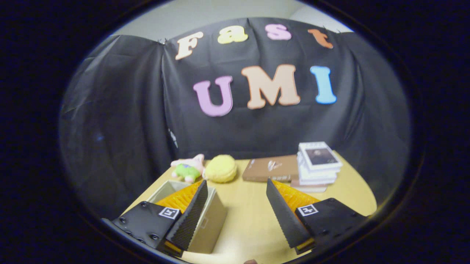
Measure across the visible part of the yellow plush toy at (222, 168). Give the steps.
Real span ≈ 15.2 cm
Edges: (205, 168), (237, 168)
Span in pixels = 237 - 205 = 32 px
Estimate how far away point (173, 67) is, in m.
0.792
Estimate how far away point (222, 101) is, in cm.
83.2
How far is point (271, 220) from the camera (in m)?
0.287
